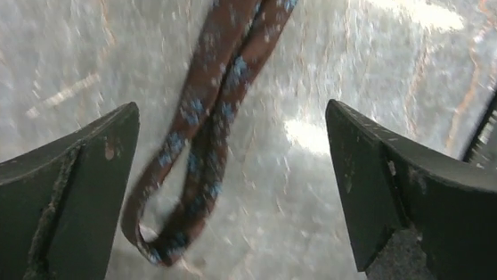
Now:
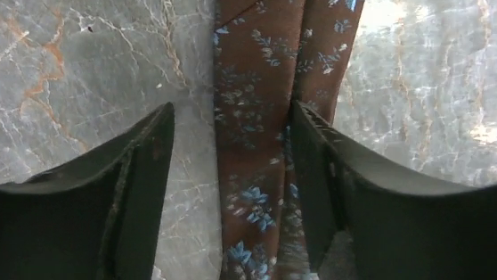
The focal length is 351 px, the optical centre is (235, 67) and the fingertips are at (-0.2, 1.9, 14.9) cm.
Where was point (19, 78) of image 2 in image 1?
out of view
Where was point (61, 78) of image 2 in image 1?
out of view
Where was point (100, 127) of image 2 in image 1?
[128, 30]
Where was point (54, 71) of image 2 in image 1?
out of view
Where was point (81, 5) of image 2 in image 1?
out of view
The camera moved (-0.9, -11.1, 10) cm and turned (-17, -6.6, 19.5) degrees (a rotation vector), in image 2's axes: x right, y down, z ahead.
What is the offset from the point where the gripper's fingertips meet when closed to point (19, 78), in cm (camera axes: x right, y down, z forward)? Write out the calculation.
Same point in image 1: out of view, so can't triangulate
Estimated depth ≈ 15.0 cm
Right of the camera ≈ -9.4 cm
Down from the camera ≈ 0.5 cm
From the fingertips = (right, down, depth) - fingertips = (-9.4, 0.5, 15.0) - (-0.2, 1.9, 14.9) = (-9.2, -1.4, 0.1) cm
Between the fingers? no
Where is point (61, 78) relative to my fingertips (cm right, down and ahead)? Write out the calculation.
Same point in image 1: out of view, so can't triangulate
Estimated depth ≈ 15.0 cm
Right of the camera = (x - centre x) × depth / focal length = (61 - 235) × 15.0 / 351 = -7.4 cm
Down from the camera = (y - centre y) × depth / focal length = (78 - 67) × 15.0 / 351 = 0.5 cm
From the fingertips = (right, down, depth) - fingertips = (-7.4, 0.5, 15.0) - (-0.2, 1.9, 14.9) = (-7.2, -1.4, 0.1) cm
Between the fingers? no
